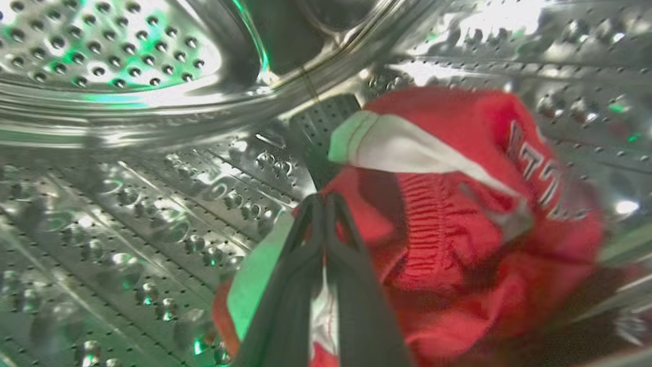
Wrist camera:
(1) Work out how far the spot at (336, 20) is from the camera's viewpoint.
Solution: Approx. 30.3 centimeters
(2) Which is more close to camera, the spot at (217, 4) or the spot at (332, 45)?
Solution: The spot at (217, 4)
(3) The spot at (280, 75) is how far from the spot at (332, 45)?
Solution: Approx. 6.0 centimeters
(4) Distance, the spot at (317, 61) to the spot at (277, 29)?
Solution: Approx. 5.3 centimeters
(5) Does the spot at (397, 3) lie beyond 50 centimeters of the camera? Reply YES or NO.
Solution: NO
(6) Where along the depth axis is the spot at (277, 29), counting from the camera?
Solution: Approx. 29.2 centimeters
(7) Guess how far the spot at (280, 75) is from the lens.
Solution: Approx. 32.7 centimeters
